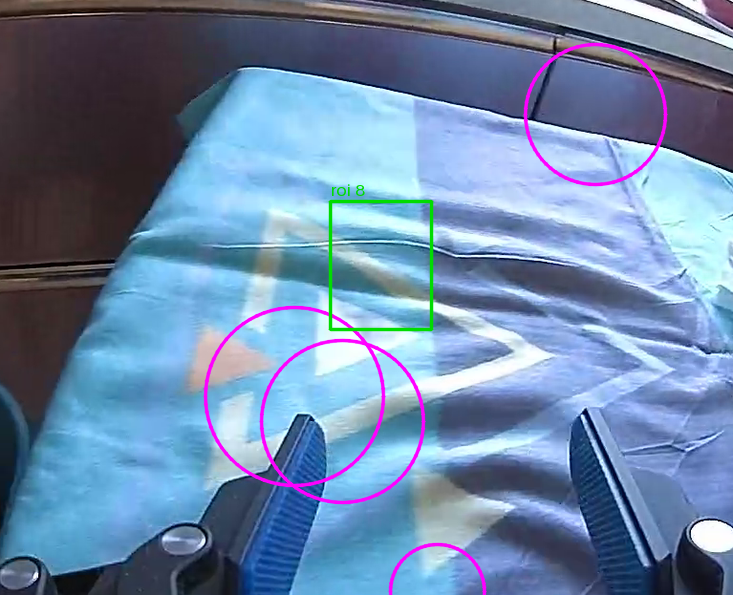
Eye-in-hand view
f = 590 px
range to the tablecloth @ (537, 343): 25.1 centimetres
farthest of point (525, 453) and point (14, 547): point (525, 453)
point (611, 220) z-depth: 35.3 centimetres
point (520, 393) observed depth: 22.5 centimetres
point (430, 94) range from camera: 62.6 centimetres
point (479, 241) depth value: 29.6 centimetres
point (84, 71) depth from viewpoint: 49.2 centimetres
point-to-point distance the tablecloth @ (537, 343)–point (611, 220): 14.8 centimetres
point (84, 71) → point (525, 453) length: 51.9 centimetres
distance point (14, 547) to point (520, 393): 19.0 centimetres
